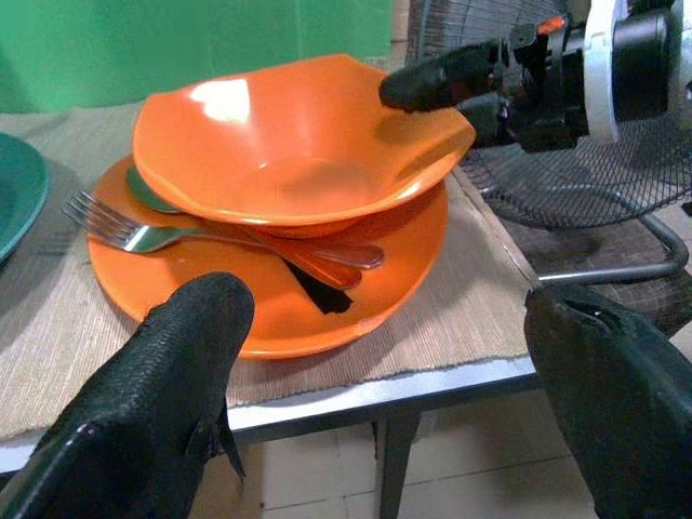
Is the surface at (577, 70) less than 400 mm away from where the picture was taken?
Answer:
Yes.
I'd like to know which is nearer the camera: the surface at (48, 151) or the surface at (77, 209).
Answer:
The surface at (77, 209).
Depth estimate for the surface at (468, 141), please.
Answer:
219 mm.
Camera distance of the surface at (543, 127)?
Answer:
200 mm.
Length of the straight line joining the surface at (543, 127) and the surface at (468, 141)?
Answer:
35 mm.
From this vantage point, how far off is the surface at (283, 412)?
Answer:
185 mm.
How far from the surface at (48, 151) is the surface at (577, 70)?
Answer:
361 mm.
